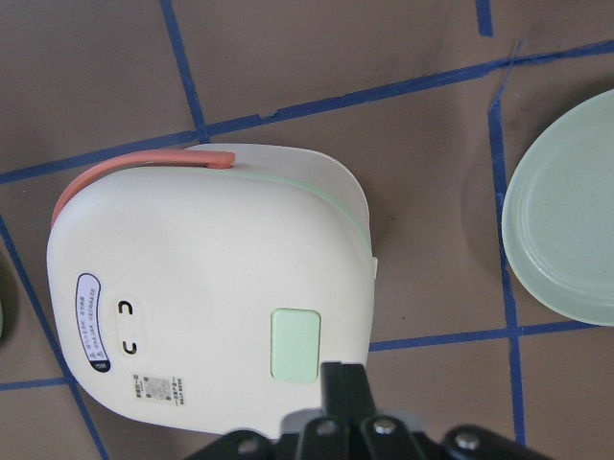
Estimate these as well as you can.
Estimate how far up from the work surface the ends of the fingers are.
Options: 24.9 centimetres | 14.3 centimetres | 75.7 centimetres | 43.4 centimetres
24.9 centimetres
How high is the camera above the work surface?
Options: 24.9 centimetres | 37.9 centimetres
37.9 centimetres
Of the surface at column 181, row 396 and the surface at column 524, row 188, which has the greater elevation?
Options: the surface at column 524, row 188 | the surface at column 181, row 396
the surface at column 181, row 396
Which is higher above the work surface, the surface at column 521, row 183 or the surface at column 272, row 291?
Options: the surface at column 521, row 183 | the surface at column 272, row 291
the surface at column 272, row 291
